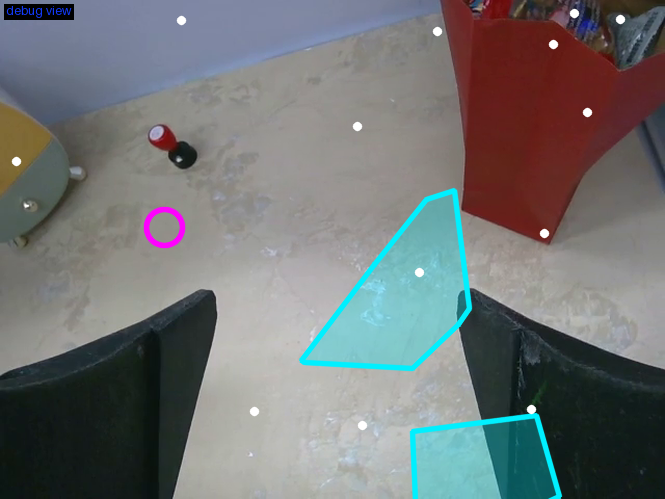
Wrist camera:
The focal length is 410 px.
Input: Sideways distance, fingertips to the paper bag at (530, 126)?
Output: Right: 6.4 in.
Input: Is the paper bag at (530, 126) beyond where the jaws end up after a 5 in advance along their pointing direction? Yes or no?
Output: Yes.
